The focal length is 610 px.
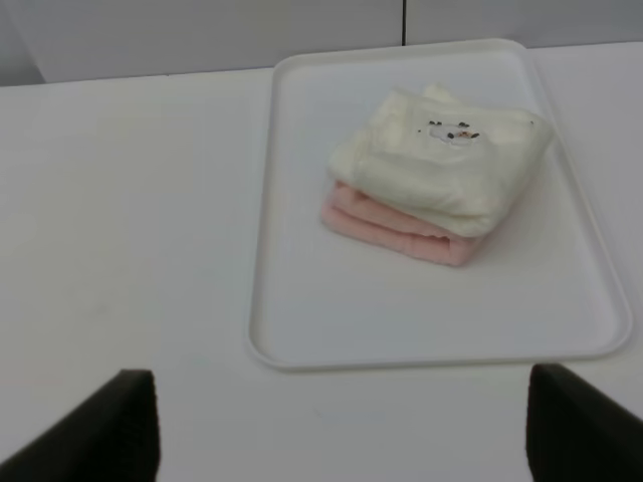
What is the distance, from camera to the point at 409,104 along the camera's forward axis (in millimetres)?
502

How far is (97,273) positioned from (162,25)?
26.8 centimetres

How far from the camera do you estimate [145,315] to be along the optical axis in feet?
1.49

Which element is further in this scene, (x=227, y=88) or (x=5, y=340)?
(x=227, y=88)

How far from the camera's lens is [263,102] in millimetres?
608

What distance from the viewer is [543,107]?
1.826 feet

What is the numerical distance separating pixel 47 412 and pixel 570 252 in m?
0.39

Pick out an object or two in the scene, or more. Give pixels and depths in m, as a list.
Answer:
- pink towel (387, 226): 0.457 m
- tray (292, 330): 0.436 m
- cream-white towel (442, 155): 0.445 m

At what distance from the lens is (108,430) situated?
9.9cm

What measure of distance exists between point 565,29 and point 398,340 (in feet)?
1.25

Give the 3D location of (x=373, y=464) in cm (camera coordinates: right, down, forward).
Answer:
(3.0, 13.5, 37.5)

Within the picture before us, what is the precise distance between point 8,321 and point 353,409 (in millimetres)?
265

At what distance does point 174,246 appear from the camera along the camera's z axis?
1.625 ft

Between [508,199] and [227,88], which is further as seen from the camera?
[227,88]

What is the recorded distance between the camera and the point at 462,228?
1.361ft

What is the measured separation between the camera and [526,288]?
44.4 cm

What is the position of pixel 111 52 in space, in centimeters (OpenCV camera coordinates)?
(-21.7, -19.4, 63.0)

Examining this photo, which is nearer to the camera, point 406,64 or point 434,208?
point 434,208
